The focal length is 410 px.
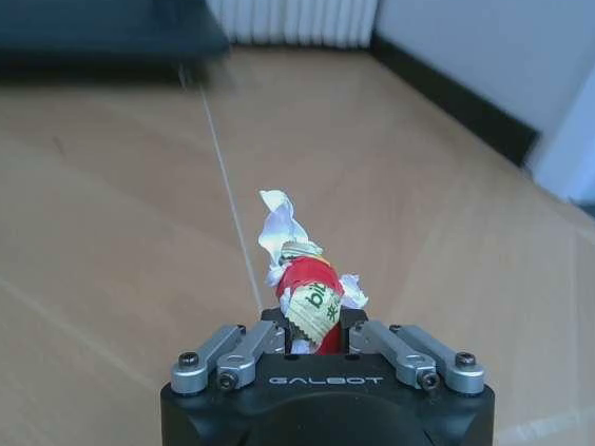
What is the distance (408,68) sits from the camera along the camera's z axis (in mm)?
875

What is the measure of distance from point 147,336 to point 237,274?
0.098m

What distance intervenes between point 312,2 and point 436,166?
52.5 centimetres

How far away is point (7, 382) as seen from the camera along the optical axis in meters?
0.269

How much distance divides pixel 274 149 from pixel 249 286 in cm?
26.2

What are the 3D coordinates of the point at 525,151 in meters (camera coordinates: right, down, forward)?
(0.359, -0.113, 0.652)

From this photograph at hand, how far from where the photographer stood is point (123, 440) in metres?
0.252

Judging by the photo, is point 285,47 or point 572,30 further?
point 285,47

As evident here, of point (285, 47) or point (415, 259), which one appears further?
point (285, 47)

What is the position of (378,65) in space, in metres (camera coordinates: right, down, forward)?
(0.185, -0.363, 0.953)

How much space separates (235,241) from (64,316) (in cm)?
16.3

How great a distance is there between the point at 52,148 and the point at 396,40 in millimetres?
731

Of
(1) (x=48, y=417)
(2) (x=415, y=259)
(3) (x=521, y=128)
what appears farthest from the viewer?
(3) (x=521, y=128)

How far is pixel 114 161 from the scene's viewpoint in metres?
0.495

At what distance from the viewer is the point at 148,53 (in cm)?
61.5

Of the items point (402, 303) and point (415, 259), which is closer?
point (402, 303)

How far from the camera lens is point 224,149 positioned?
557mm

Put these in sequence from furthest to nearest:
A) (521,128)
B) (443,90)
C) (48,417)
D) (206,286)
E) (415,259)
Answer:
(443,90) → (521,128) → (415,259) → (206,286) → (48,417)

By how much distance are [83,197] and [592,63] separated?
65.8 cm

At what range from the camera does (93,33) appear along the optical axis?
610 millimetres

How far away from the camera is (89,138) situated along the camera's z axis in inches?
20.76

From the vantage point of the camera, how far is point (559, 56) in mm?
591

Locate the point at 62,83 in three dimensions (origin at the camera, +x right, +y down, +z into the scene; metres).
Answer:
(-0.373, -0.221, 0.646)
